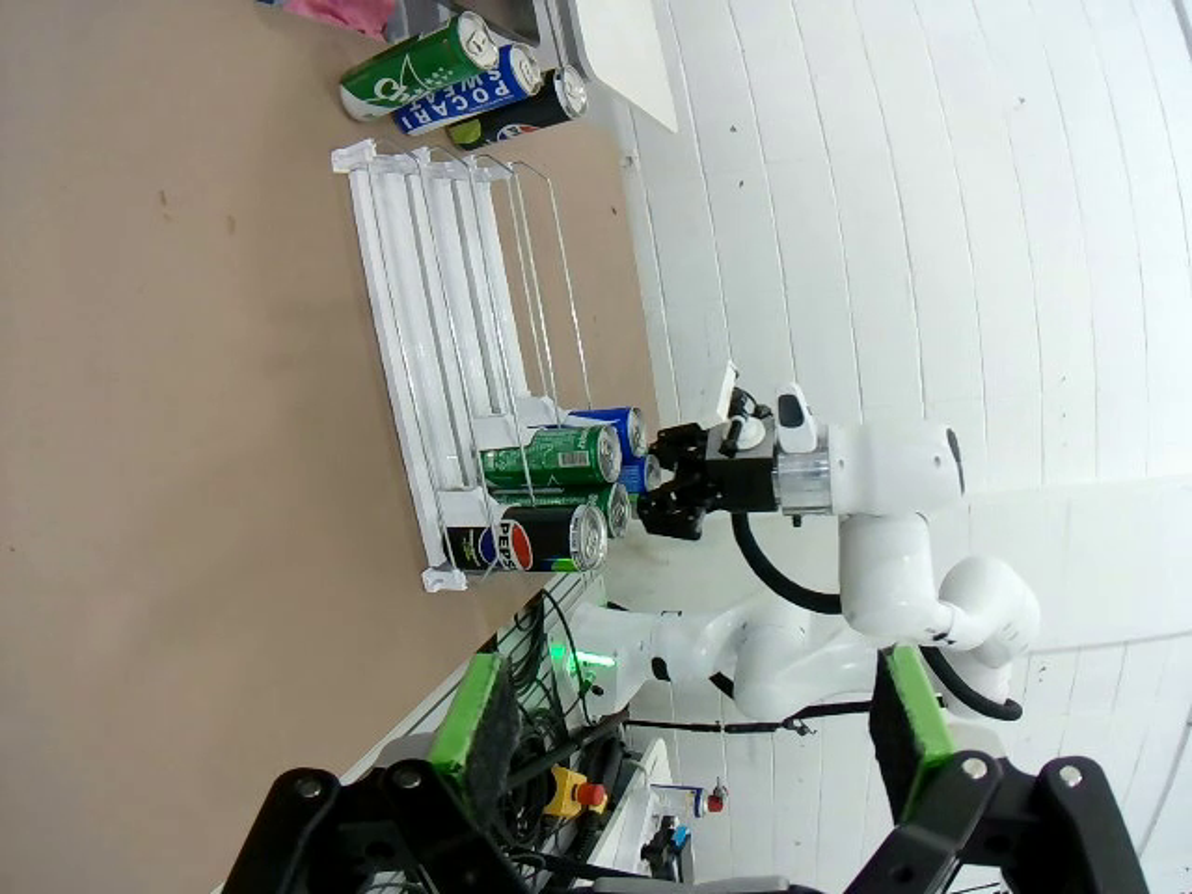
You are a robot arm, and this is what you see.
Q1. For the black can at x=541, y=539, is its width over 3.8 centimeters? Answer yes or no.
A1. yes

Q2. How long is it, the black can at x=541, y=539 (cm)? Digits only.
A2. 13.8

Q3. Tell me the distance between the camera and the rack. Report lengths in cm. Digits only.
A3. 62.0

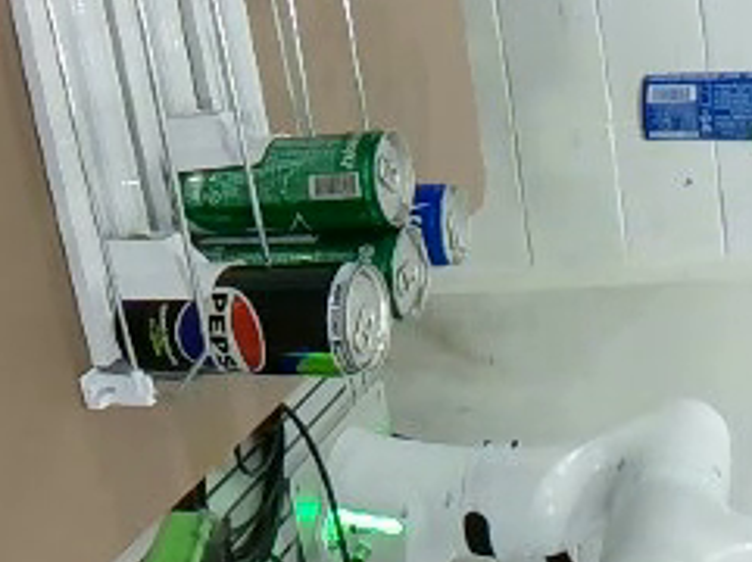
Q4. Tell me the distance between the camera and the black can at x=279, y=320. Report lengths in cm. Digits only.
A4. 53.2

